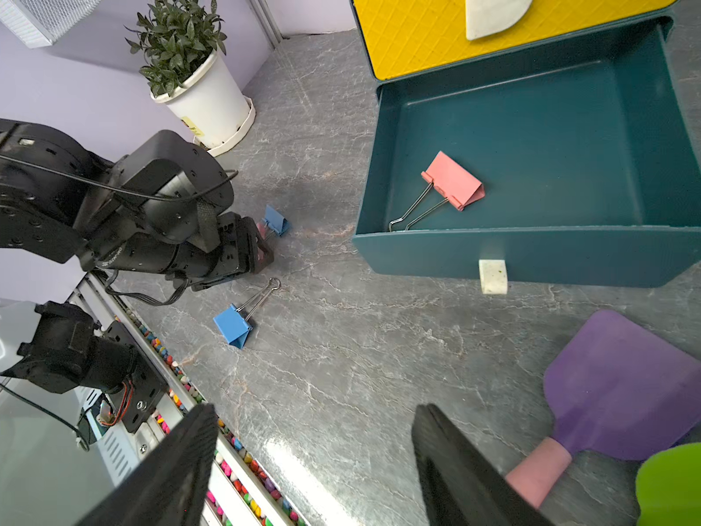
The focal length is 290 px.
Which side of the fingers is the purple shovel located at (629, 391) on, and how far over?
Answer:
right: 223 mm
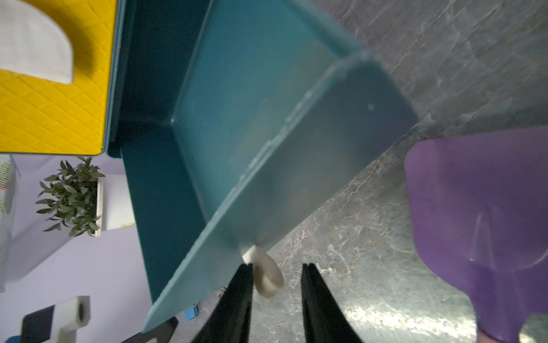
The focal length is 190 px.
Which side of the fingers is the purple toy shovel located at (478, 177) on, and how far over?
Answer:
right: 108 mm
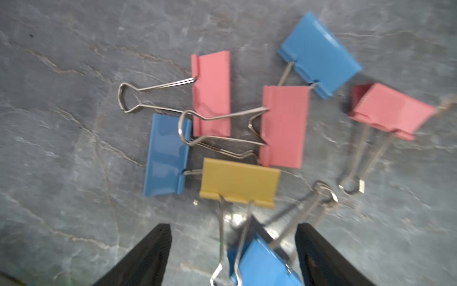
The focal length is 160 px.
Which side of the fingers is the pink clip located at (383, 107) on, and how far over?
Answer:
right: 112 mm
